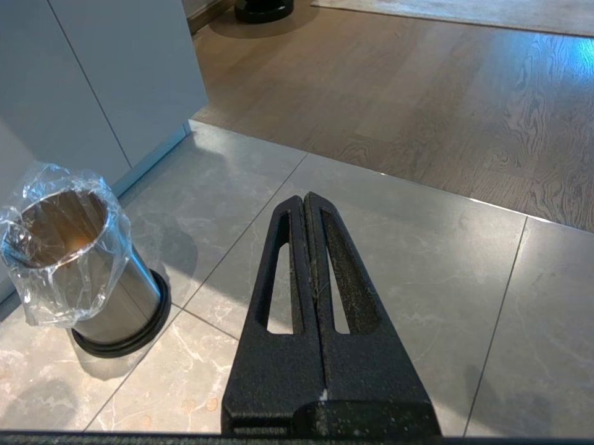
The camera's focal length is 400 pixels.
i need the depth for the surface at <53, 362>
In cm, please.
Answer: About 79.0 cm
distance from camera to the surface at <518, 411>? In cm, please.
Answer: About 67.9 cm
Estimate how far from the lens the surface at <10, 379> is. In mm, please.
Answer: About 771 mm
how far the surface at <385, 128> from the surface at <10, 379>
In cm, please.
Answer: About 113.4 cm
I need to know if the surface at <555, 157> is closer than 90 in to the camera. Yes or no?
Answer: Yes
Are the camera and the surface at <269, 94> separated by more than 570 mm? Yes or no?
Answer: Yes
